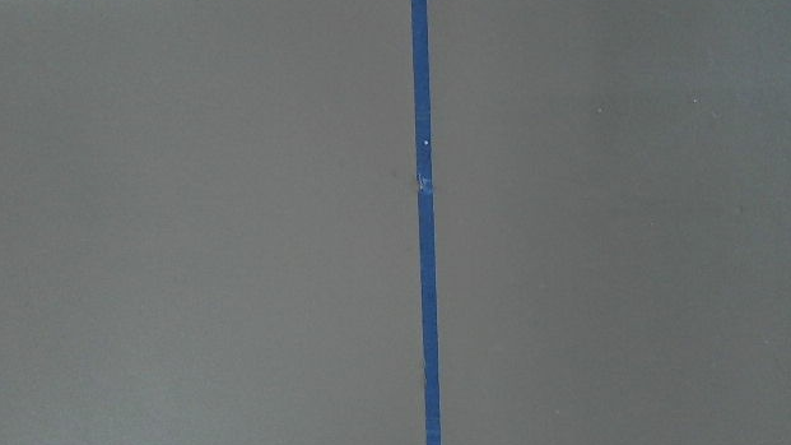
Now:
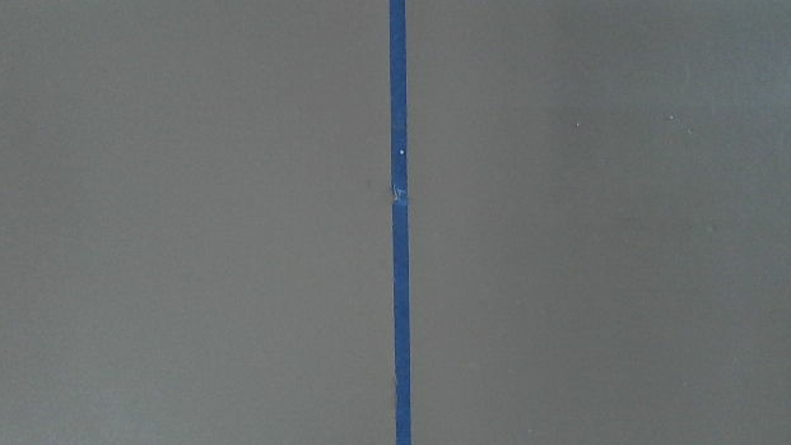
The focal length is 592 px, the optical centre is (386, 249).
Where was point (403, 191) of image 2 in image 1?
[428, 181]
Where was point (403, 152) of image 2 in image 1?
[427, 143]
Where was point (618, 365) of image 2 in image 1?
[645, 347]
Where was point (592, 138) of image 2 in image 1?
[614, 123]
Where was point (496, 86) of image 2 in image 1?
[517, 75]
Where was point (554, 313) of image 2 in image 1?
[579, 296]
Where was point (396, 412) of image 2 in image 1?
[426, 394]
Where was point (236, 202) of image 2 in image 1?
[270, 194]
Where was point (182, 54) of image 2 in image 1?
[217, 56]
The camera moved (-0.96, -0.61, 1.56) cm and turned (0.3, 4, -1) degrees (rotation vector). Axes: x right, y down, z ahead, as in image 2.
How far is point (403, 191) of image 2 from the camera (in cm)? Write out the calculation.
Match in image 1: (428, 181)
Lens distortion: small
Without the rotation = (428, 181) rotated by (-0.3, -4, 1) degrees = (388, 185)
Parallax in x = 388 - 403 = -15 px
Pixels from centre = 388 - 386 = 2 px
Depth = (focal length · move right - pixels from centre · move ahead) / parallax = (592 · (-0.96) - 2 · 1.56) / (-15) = (-568.32 - 3.12) / (-15) = -571.44 / (-15) = 38.1 cm
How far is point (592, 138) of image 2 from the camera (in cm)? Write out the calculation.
Match in image 1: (614, 123)
Lens distortion: small
Without the rotation = (614, 123) rotated by (-0.3, -4, 1) degrees = (570, 133)
Parallax in x = 570 - 592 = -22 px
Pixels from centre = 570 - 386 = 184 px
Depth = (focal length · move right - pixels from centre · move ahead) / parallax = (592 · (-0.96) - 184 · 1.56) / (-22) = (-568.32 - 287.04) / (-22) = -855.36 / (-22) = 38.9 cm
